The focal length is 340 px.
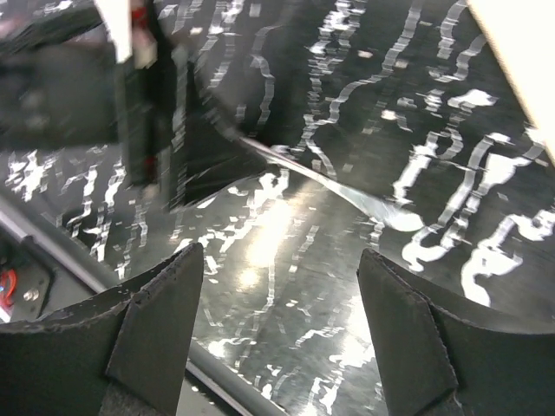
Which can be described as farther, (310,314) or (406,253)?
(310,314)

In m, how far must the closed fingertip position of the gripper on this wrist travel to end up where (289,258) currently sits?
0.134

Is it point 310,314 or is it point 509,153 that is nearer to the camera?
point 509,153

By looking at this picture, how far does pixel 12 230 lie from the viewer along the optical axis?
0.429m

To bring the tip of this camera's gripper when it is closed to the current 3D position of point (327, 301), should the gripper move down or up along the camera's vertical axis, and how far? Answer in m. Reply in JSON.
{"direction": "down", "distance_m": 0.052}

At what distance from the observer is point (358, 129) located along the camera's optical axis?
9.93 inches

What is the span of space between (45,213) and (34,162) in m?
0.063

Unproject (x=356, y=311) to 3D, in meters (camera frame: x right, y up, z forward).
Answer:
(0.059, -0.077, 0.262)

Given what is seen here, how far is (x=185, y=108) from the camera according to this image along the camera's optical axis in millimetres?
169

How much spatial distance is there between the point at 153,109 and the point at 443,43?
0.192 meters

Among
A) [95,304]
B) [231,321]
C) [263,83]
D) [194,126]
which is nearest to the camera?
[95,304]

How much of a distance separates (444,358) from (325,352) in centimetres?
22.1

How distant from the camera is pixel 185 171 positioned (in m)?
0.201

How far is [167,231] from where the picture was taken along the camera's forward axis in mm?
330

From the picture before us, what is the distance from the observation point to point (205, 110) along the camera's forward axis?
179mm

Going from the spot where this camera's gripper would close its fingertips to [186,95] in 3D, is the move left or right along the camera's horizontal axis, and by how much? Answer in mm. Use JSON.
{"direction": "left", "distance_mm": 44}

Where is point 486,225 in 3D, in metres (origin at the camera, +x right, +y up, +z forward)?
(0.136, -0.009, 0.224)

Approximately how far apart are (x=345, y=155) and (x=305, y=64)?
79 millimetres

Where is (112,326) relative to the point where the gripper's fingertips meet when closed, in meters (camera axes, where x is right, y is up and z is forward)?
(-0.034, -0.005, -0.077)

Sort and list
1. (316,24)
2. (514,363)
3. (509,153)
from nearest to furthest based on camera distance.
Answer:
(514,363) < (509,153) < (316,24)

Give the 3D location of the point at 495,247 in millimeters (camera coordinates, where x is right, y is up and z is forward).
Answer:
(142, -24, 223)

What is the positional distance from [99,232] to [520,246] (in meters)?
0.384

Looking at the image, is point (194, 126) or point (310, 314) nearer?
point (194, 126)

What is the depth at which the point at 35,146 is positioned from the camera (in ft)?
0.545

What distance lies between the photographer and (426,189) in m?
0.237

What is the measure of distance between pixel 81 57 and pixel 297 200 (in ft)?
0.561

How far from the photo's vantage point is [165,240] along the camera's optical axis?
0.332 m
